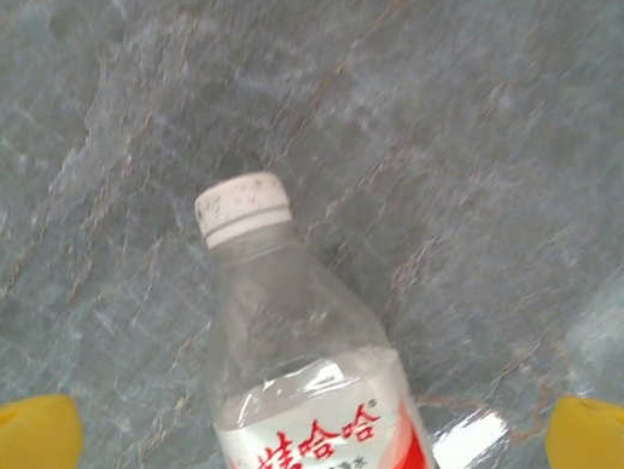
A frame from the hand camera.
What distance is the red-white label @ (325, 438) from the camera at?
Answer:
131 millimeters
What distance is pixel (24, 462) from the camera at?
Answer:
77 millimeters
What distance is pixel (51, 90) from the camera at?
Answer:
203 millimeters
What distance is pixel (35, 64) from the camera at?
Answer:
204 millimeters
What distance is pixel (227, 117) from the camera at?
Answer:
201 millimeters
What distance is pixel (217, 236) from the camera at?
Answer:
150 millimeters
